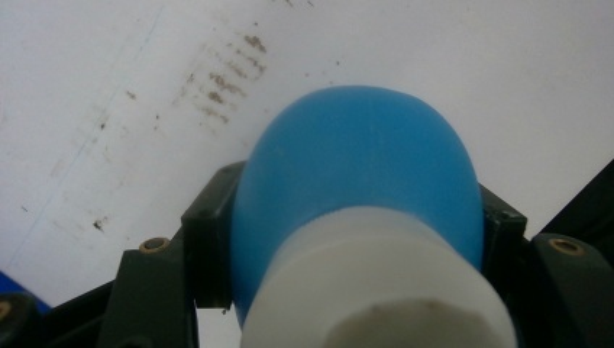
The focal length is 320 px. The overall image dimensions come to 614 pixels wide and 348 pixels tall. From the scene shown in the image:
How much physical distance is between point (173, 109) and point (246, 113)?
0.052 meters

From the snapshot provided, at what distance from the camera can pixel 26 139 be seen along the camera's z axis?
0.229 m

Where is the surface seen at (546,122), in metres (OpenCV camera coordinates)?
(0.161, -0.035, 0.210)

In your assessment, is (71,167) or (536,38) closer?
(536,38)

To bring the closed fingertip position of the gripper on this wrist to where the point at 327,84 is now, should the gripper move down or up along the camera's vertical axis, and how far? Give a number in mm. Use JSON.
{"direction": "up", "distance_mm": 67}

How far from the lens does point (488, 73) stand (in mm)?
206

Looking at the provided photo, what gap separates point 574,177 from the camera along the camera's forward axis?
21.6cm

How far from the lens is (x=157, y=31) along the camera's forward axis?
210mm

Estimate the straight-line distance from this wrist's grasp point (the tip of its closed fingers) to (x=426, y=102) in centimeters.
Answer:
13.2

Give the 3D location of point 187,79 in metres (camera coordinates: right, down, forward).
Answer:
(-0.082, -0.065, 0.215)

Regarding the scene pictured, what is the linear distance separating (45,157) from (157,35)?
12.4 cm

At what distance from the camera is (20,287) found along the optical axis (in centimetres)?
25.0

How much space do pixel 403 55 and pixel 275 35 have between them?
85 millimetres

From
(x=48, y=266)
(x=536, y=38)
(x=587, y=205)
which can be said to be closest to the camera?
(x=536, y=38)

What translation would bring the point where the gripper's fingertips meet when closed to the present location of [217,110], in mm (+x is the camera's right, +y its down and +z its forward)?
(-72, -51, 105)

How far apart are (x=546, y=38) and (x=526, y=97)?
38mm

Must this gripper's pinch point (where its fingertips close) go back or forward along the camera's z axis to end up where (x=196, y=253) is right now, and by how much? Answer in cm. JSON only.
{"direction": "back", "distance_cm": 3.8}

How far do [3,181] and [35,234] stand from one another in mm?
45

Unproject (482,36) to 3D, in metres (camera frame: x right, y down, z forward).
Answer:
(0.113, -0.089, 0.202)

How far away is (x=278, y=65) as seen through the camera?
8.29 inches

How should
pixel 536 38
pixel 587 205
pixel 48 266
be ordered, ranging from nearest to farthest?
pixel 536 38 → pixel 587 205 → pixel 48 266

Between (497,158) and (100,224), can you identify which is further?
(100,224)

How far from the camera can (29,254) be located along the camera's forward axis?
9.66 inches

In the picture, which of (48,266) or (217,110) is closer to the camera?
(217,110)

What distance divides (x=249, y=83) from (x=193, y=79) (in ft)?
0.129

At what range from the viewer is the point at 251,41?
20.9cm

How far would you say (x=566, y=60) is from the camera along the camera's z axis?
0.663 feet
